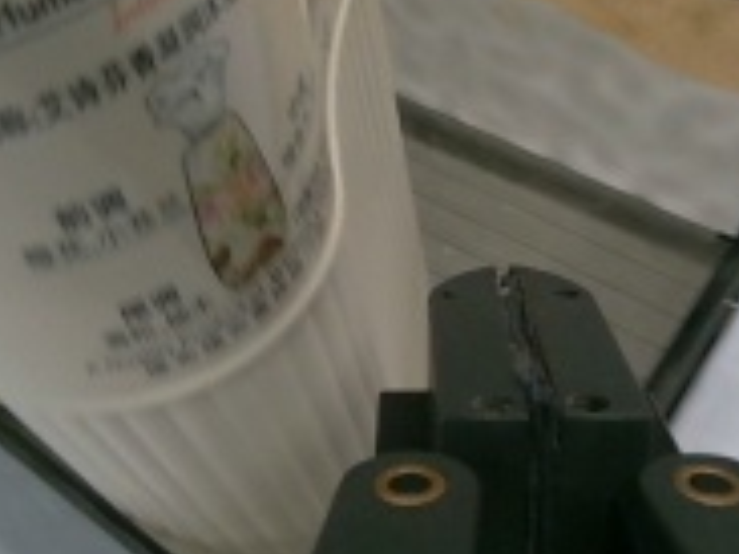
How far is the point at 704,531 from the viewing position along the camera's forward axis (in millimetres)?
64

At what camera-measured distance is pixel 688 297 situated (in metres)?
0.220

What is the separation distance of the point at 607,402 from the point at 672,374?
57mm

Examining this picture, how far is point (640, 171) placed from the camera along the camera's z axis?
0.760ft

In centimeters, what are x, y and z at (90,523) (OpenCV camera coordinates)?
(-6.6, 5.9, 21.2)

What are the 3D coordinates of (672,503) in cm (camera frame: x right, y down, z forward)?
(2.4, 1.8, 6.8)

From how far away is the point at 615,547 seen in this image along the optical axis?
7.8cm

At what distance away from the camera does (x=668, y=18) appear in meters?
0.190

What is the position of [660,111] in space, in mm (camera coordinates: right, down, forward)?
(71, -40, 211)

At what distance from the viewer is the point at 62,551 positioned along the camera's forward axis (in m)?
0.209

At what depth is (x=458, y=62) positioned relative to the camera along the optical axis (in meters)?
0.248

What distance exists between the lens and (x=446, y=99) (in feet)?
0.865

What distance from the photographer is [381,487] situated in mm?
71
